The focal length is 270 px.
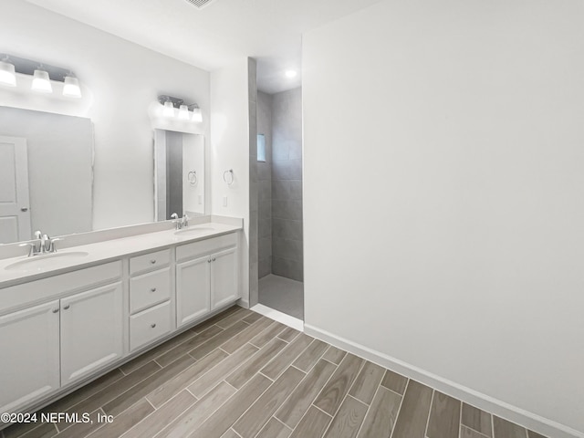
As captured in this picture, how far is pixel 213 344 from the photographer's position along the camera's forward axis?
2312mm

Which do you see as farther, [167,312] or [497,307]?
[167,312]

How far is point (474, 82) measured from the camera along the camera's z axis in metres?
1.58

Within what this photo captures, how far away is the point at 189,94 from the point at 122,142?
905 millimetres

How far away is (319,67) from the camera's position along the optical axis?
2.18m

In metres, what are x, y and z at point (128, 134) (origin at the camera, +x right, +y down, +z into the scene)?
(-1.47, -0.76, 2.47)

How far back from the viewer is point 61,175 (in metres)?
2.08

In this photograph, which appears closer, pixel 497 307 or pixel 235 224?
pixel 497 307

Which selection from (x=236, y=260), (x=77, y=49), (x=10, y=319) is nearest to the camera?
(x=10, y=319)

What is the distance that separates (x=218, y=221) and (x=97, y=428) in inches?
78.8

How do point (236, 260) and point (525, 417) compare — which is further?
point (236, 260)

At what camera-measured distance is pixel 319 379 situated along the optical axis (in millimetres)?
1903

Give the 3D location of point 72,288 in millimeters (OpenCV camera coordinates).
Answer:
(-1350, 429, 1690)

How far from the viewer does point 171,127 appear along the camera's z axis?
9.15ft

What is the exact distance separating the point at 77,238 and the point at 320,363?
2.12 m

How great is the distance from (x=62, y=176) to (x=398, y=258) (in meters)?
2.56

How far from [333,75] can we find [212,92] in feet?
5.23

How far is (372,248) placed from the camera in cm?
203

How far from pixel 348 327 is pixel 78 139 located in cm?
260

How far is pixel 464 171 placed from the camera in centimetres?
164

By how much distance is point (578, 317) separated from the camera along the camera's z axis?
4.56 ft

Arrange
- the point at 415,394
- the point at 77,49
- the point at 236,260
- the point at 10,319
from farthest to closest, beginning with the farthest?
the point at 236,260, the point at 77,49, the point at 415,394, the point at 10,319

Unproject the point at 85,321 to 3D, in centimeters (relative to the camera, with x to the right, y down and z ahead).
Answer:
(-132, 66, 176)
